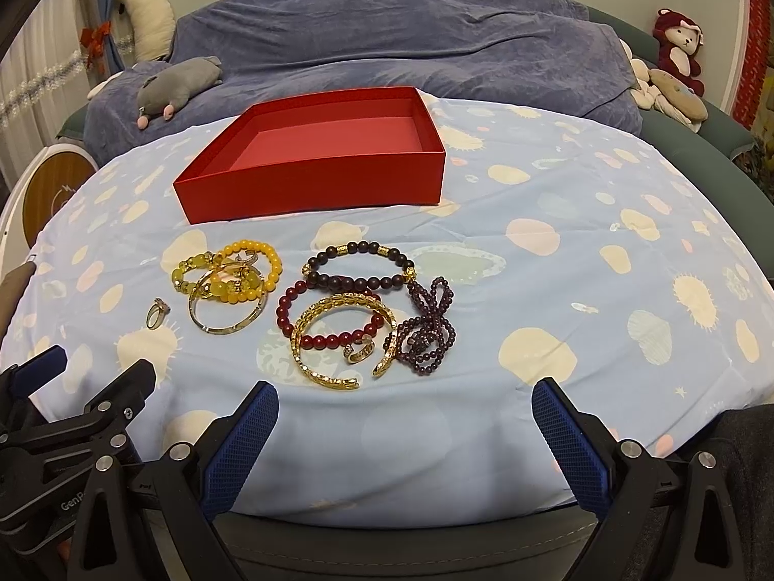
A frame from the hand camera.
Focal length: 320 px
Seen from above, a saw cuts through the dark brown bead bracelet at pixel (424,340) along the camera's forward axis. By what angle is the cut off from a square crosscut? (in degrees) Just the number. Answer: 84
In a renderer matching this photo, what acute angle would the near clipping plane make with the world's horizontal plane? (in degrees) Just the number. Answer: 40
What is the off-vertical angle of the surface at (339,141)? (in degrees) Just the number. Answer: 89
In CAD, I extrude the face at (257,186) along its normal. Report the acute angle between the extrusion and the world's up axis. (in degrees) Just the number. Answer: 89
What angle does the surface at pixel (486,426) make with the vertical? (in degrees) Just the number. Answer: 90
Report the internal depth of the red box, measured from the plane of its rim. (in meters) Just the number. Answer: 0.047
